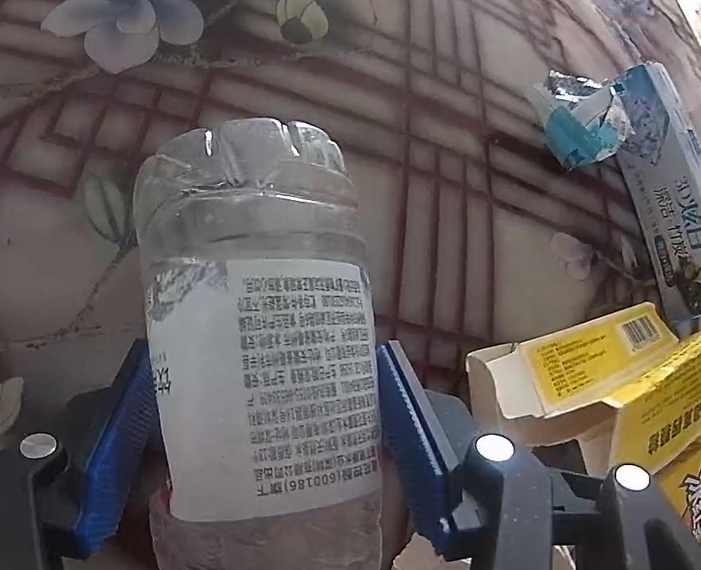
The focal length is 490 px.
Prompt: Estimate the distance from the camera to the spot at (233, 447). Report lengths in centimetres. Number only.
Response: 8.8

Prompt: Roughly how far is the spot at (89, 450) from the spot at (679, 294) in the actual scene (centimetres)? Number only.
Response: 28.8

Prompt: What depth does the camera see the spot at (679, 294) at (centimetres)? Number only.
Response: 23.8

